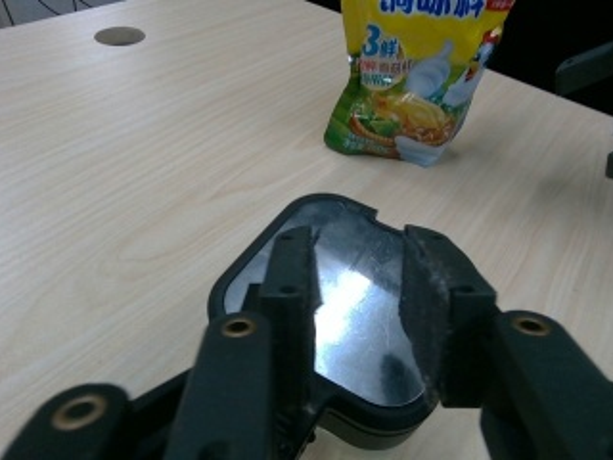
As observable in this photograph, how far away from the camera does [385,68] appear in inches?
10.81

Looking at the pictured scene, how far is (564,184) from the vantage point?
0.326 metres

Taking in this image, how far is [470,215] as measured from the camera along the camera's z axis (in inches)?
11.46

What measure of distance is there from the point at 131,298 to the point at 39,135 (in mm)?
173

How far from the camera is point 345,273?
5.53 inches

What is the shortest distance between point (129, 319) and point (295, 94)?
10.14 inches

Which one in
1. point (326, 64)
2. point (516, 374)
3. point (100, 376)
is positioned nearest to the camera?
point (516, 374)

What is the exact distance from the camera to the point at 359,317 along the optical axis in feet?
0.397

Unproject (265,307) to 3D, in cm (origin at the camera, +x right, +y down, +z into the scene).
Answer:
(-0.7, 1.4, 7.5)

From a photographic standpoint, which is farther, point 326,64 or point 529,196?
point 326,64

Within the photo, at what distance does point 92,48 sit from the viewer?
417 mm

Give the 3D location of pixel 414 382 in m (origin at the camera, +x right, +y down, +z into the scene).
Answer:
(0.030, 0.043, 0.115)

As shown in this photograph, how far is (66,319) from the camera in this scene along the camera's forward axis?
0.214m

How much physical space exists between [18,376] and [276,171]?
192 mm

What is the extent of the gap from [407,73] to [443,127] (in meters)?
0.051

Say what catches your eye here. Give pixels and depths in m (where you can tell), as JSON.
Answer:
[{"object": "black-rimmed clear lid", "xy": [347, 317]}, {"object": "pouch", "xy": [418, 66], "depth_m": 0.270}]

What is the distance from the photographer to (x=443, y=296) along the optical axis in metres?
0.078
